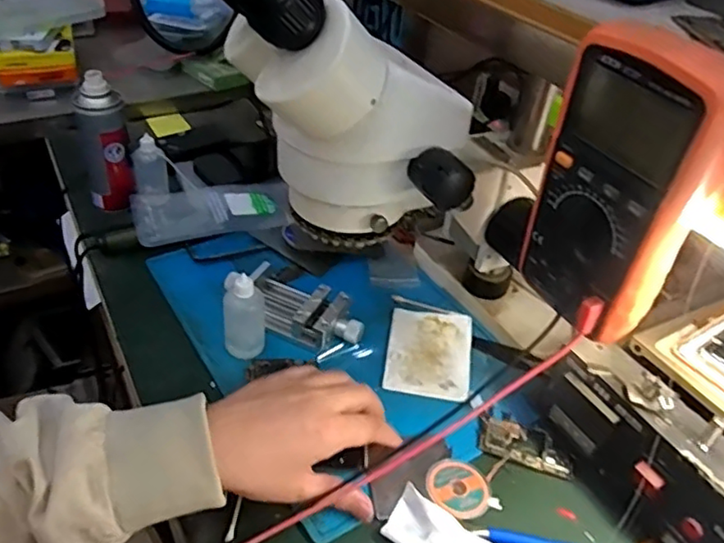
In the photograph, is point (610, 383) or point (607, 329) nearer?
point (607, 329)

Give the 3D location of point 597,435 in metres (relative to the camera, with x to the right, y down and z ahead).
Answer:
(0.171, 0.120, 0.458)

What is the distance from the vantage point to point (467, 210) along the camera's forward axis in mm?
497

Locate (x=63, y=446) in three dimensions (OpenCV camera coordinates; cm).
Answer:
(-17.5, 10.3, 34.4)

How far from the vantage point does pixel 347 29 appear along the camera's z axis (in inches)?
12.74

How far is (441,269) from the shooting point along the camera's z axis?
2.085ft

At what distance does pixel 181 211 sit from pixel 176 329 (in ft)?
0.446

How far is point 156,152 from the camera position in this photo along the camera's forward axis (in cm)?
68.0

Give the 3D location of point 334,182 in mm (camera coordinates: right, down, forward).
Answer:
(-18, -59, 398)

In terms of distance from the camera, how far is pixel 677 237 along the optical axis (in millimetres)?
351

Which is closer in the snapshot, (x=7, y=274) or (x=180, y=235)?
(x=180, y=235)

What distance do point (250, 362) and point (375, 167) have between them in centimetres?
22.6

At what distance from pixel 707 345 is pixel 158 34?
822 millimetres

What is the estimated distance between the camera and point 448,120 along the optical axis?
0.390m

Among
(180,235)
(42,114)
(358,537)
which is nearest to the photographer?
(358,537)

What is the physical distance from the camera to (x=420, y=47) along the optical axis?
1.027m

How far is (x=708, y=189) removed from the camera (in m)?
0.326

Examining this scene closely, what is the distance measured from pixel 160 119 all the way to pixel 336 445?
2.118 ft

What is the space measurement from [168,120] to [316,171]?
0.574 meters

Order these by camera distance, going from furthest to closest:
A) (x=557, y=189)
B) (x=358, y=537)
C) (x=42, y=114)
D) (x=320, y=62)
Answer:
(x=42, y=114)
(x=358, y=537)
(x=557, y=189)
(x=320, y=62)

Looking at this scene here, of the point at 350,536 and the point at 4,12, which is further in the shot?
the point at 4,12

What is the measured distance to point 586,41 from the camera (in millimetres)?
328

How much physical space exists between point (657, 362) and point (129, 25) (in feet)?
3.096
